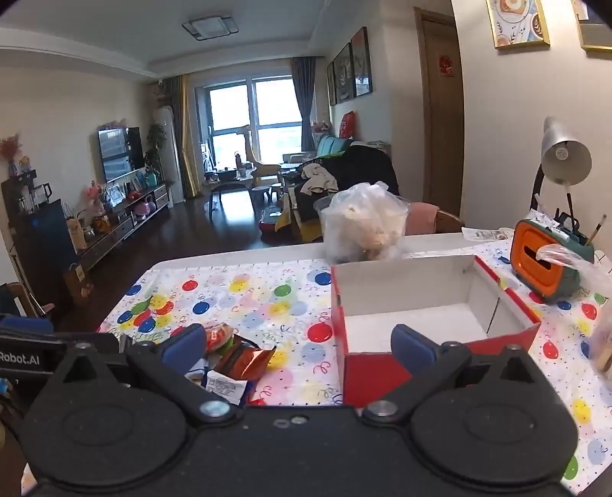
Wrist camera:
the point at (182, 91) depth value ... 3.97 metres
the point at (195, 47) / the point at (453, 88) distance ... 3.44 metres
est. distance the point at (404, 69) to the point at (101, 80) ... 3.63 metres
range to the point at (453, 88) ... 1.92 metres
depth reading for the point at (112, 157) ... 3.07 metres
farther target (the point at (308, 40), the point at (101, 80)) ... The point at (308, 40)
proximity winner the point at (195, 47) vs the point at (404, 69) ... The point at (404, 69)
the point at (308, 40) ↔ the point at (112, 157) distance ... 3.23 metres
